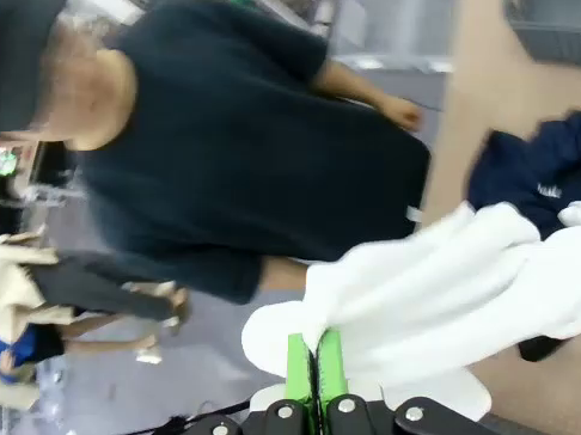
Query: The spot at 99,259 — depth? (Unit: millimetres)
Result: 2198 millimetres
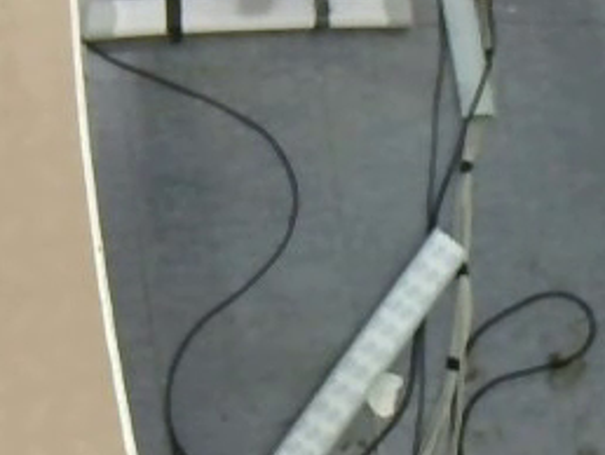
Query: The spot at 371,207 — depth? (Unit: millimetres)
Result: 1271 millimetres
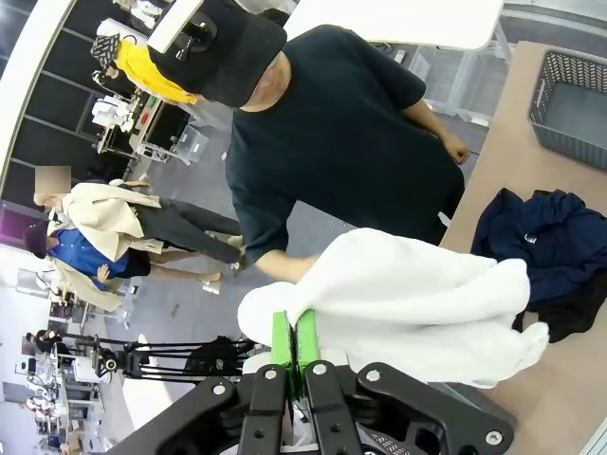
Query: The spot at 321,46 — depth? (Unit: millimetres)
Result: 605 millimetres
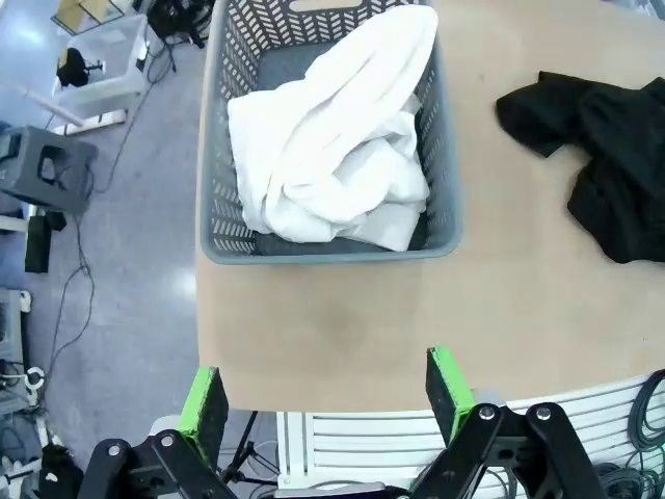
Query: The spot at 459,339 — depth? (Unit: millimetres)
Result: 430 millimetres
